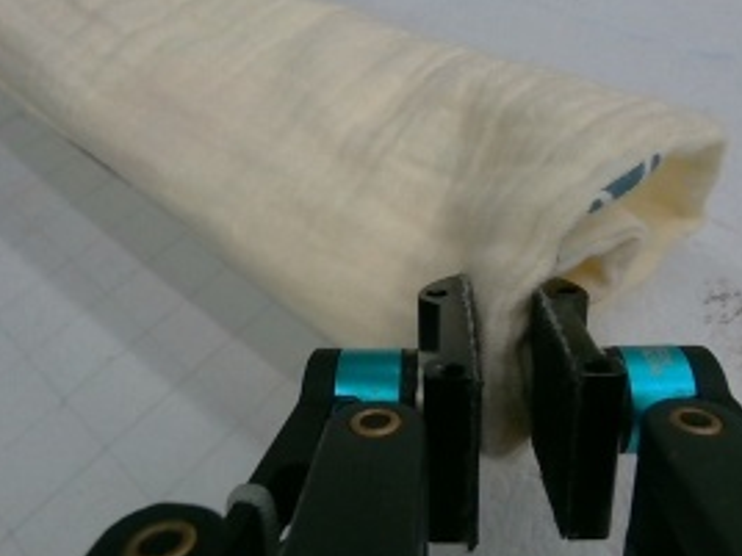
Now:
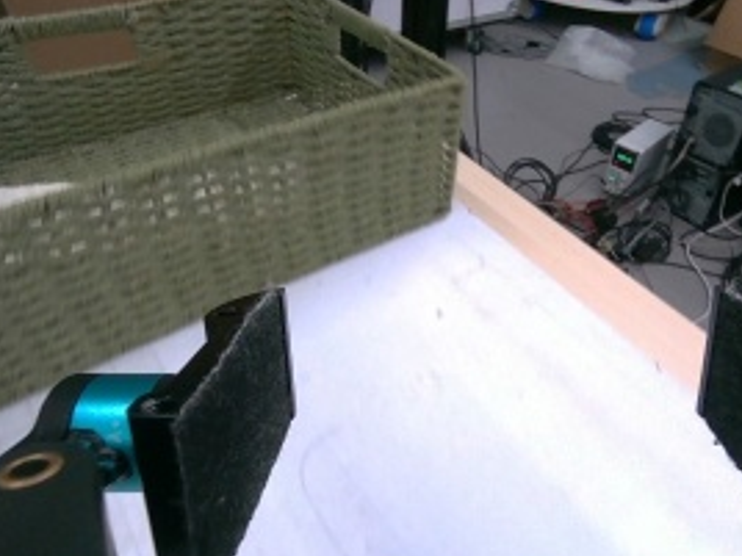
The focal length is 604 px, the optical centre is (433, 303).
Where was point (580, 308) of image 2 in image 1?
out of view
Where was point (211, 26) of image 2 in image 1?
out of view
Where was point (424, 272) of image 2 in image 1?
out of view
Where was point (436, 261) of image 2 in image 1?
out of view
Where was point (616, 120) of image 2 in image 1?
out of view
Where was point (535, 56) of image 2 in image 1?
out of view
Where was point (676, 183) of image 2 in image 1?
out of view
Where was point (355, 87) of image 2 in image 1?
out of view
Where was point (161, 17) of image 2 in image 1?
out of view
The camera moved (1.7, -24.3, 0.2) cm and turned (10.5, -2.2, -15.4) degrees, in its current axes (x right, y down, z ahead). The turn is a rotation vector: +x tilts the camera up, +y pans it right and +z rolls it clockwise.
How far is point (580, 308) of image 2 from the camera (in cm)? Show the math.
Same point in image 1: out of view, so can't triangulate
Depth: about 42.8 cm
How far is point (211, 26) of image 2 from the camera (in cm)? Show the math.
Same point in image 1: out of view, so can't triangulate
Depth: about 53.3 cm
